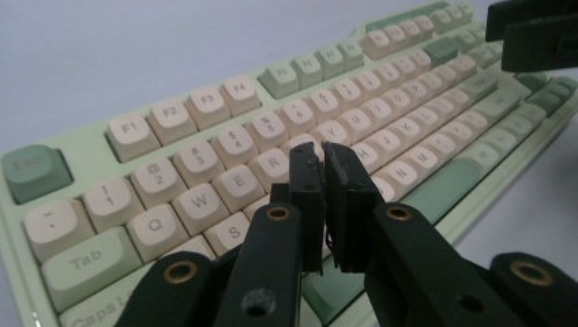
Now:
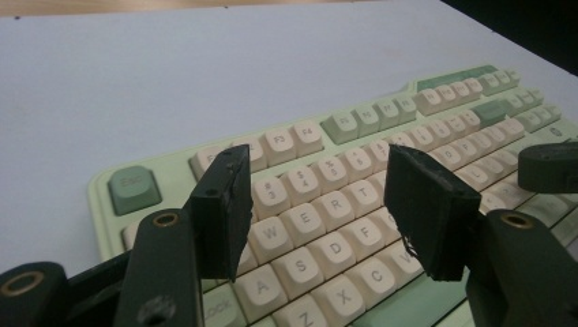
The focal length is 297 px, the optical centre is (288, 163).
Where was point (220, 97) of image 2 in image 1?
[151, 62]
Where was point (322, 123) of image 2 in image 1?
[259, 77]
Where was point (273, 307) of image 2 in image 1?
hidden
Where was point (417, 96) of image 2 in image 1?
[364, 39]
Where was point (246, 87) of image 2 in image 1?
[181, 49]
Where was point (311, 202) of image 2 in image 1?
[247, 163]
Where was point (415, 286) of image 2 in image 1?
hidden
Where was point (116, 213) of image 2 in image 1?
[16, 201]
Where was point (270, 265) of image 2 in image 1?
[202, 235]
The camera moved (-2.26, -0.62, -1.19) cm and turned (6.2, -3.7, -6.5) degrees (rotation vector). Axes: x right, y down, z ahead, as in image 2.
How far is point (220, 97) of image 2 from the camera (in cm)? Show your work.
In image 1: (151, 62)
Lens distortion: small
Corrected for the turn = (151, 62) rotated by (-6.2, 3.7, 6.5) degrees = (187, 86)
Shift in x = 187 − 220 = -33 px
Pixels from centre = 187 − 288 = -101 px
Depth = (focal length × move right − pixels from centre × move ahead) ÷ shift = (297 × (-2.26) − (-101) × (-1.19)) ÷ (-33) = (-671.22 − 120.19) ÷ (-33) = -791.41 ÷ (-33) = 24.0 cm
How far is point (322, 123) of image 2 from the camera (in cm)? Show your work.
In image 1: (259, 77)
Lens distortion: small
Corrected for the turn = (259, 77) rotated by (-6.2, 3.7, 6.5) degrees = (287, 110)
Shift in x = 287 − 322 = -35 px
Pixels from centre = 287 − 288 = -1 px
Depth = (focal length × move right − pixels from centre × move ahead) ÷ shift = (297 × (-2.26) − (-1) × (-1.19)) ÷ (-35) = (-671.22 − 1.19) ÷ (-35) = -672.41 ÷ (-35) = 19.2 cm
